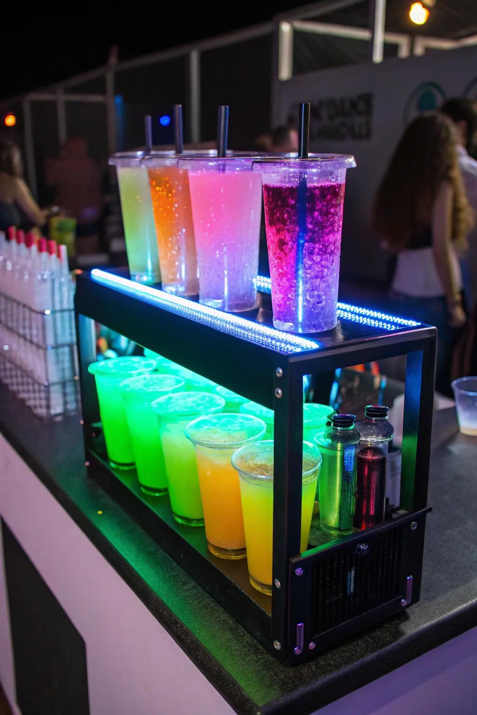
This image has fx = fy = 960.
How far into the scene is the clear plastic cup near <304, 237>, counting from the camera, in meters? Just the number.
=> 0.76
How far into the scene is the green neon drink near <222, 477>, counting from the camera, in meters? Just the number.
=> 0.84
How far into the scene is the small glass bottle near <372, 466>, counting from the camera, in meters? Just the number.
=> 0.80
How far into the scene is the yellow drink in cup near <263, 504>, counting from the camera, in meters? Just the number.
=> 0.80
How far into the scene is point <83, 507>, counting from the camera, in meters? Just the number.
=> 1.05
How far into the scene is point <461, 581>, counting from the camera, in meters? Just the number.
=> 0.89
